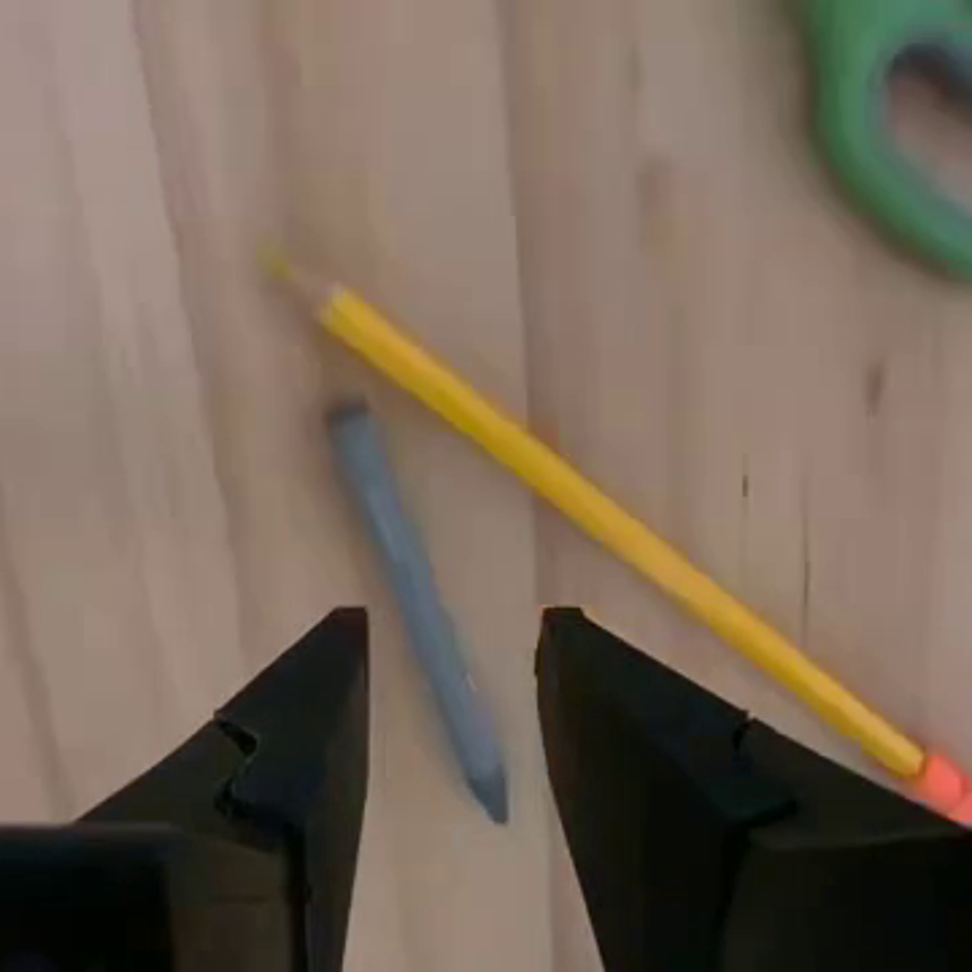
Operator: what side of the gripper is the grey-blue crayon at (x=360, y=446) on, horizontally speaking, in this image?
Robot: Left
Operator: In which horizontal direction in the image should the gripper be moved to increase its clearance from the yellow pencil at (x=346, y=314)?
Robot: Right
Operator: Say the robot moves its gripper 30 mm forward in the direction it's pointing. Would the fingertips end up past where they'd be level with the yellow pencil at (x=346, y=314)? Yes or no?
Robot: No
Operator: fingertips past the grey-blue crayon at (x=360, y=446) after moving the gripper 29 mm forward? Yes or no?
Robot: No
